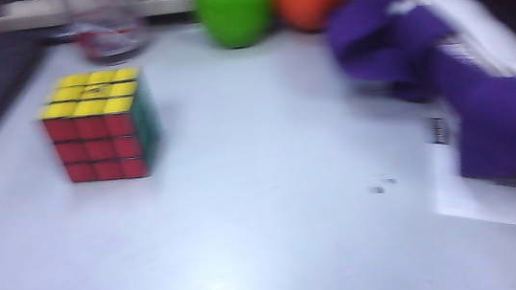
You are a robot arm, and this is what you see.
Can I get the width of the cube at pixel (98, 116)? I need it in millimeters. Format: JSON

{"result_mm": 78}

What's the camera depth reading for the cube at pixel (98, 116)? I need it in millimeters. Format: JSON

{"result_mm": 277}

